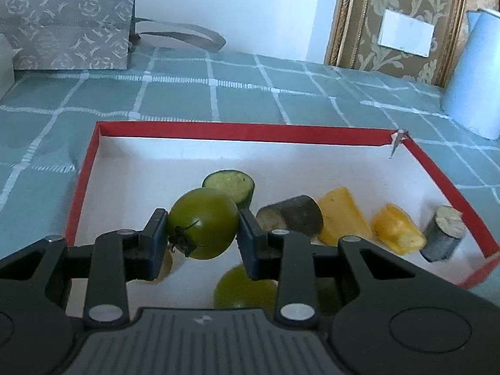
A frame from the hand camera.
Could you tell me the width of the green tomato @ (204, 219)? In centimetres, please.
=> about 3.0 centimetres
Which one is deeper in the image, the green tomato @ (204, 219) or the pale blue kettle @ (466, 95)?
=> the pale blue kettle
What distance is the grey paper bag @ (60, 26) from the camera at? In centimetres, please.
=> about 41.8 centimetres
